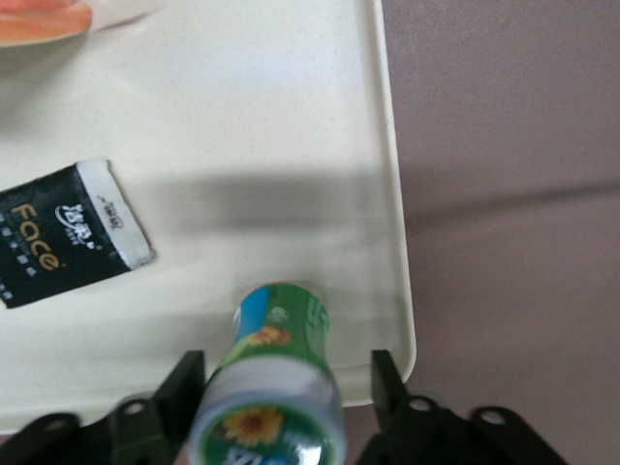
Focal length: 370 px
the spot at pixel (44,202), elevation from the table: 3.1 centimetres
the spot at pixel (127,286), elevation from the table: 0.0 centimetres
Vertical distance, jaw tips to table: 5.2 centimetres
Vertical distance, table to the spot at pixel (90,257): 3.2 centimetres
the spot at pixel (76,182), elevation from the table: 2.8 centimetres
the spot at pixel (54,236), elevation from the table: 3.2 centimetres
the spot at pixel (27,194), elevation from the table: 3.0 centimetres
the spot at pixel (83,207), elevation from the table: 3.0 centimetres
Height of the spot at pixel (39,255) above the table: 3.3 centimetres
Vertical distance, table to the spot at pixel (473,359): 0.0 centimetres
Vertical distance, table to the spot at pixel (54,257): 3.2 centimetres
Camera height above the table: 18.2 centimetres
